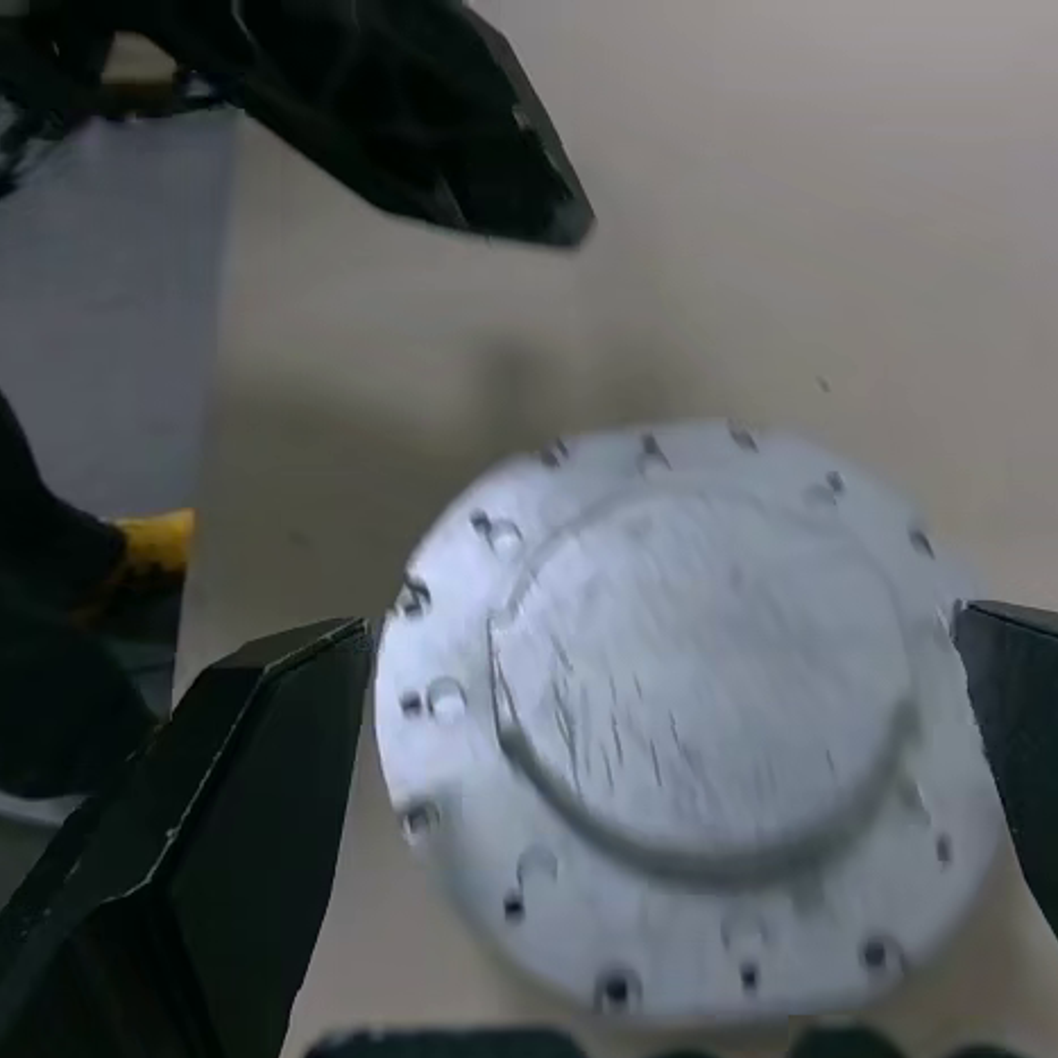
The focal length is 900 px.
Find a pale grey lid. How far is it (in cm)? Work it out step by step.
Pixel: (671, 717)
Edge pixels: (639, 428), (724, 1022)
Apparent span = √((724 - 639)² + (1022 - 428)²) = 600 px
Actual span ≈ 7.6 cm
Depth = focal length × actual span / apparent span = 900 × 7.6 / 600 = 11.4 cm
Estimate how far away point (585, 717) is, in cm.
10.9
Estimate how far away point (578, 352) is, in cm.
21.4
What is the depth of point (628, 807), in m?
0.106
